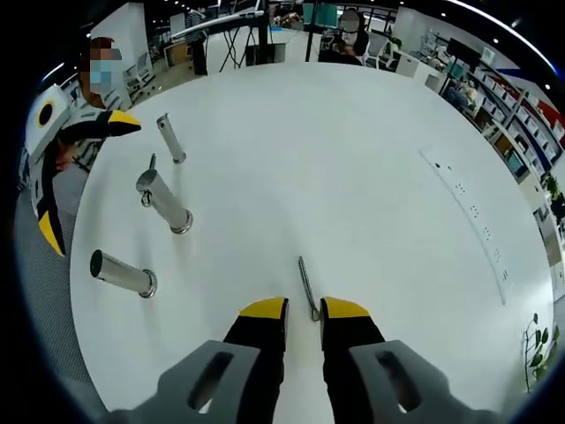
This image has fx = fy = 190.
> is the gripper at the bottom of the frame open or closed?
It's open, with a gap between the two fingers.
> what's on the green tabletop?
The tabletop is white, not green.
> Depth reading at pixel 269,170 in cm? Round it. Leave out the unit.
19
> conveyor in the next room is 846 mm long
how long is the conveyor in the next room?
846 mm
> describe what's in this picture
A black gripper with yellow fingertips is over a white table holding three metal cylindrical pins, a thin metal pin and a white power strip, with a second yellow-tipped gripper at left and an office behind.
> what is distance of pixel 247,253 to the camera
In cm, please. Round it. Leave out the unit.
15
> How far into the scene is the spot at 306,281, counting from the camera in cm? Round it. Leave out the unit.
14
